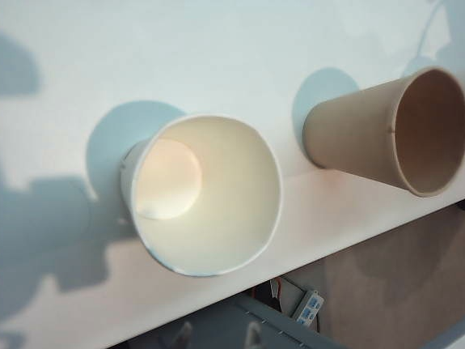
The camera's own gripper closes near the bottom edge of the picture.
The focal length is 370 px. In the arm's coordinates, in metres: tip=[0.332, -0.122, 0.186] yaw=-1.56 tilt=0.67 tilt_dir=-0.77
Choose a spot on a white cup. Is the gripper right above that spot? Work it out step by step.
White cup: at (201, 182)
Going straight down, the gripper lands at: (120, 241)
Gap right in the image: about 0.051 m
Gap up in the image: about 0.037 m
Image right, in the arm's axes = (cos(yaw), sin(yaw)) = (cos(-1.56), sin(-1.56)) = (0.011, -1.000)
Image up, in the arm's axes = (-sin(yaw), cos(yaw)) = (1.000, 0.011)
Move = gap right * image right + gap up * image up = 0.051 * (0.011, -1.000) + 0.037 * (1.000, 0.011) = (0.038, -0.051) m
Goal = tip + move = (0.332, -0.122) + (0.038, -0.051) = (0.370, -0.173) m
Length of the move = sqrt(0.038^2 + (-0.051)^2) = 0.064 m
Lined up (within 0.02 m)? 0.064 >= 0.02, so no
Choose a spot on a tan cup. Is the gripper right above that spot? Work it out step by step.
Tan cup: at (422, 138)
Going straight down, the gripper lands at: (120, 241)
Gap right in the image: about 0.192 m
Gap up in the image: about 0.073 m
Image right, in the arm's axes = (cos(yaw), sin(yaw)) = (cos(-1.56), sin(-1.56)) = (0.011, -1.000)
Image up, in the arm's axes = (-sin(yaw), cos(yaw)) = (1.000, 0.011)
Move = gap right * image right + gap up * image up = 0.192 * (0.011, -1.000) + 0.073 * (1.000, 0.011) = (0.075, -0.191) m
Goal = tip + move = (0.332, -0.122) + (0.075, -0.191) = (0.407, -0.313) m
Length of the move = sqrt(0.075^2 + (-0.191)^2) = 0.205 m
Lined up (within 0.02 m)? 0.205 >= 0.02, so no
